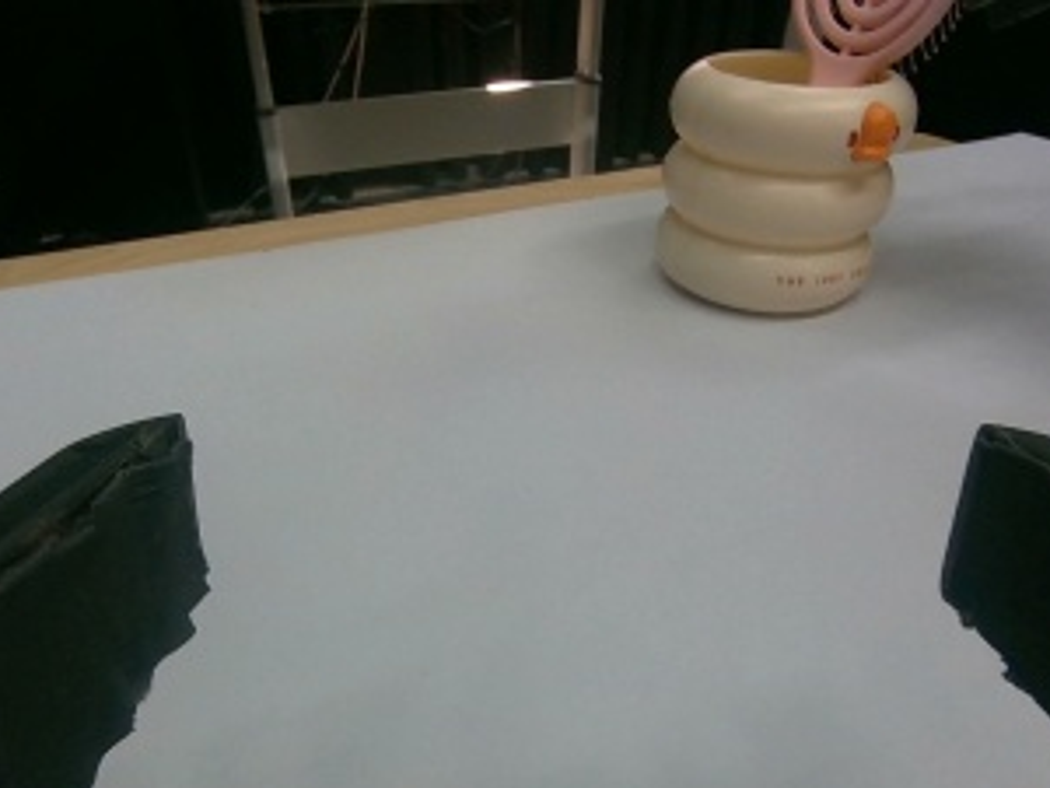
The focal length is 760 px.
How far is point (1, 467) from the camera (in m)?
0.260
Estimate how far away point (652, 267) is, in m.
0.395
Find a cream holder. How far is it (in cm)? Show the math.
Location: (775, 173)
Edges: (666, 159), (882, 205)
Size in pixels = √((882 − 666)² + (205 − 159)²) = 221 px
Actual size ≈ 9.4 cm
Depth = focal length × actual size ÷ size in pixels = 760 × 9.4 ÷ 221 = 32.3 cm
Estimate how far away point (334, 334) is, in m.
0.336
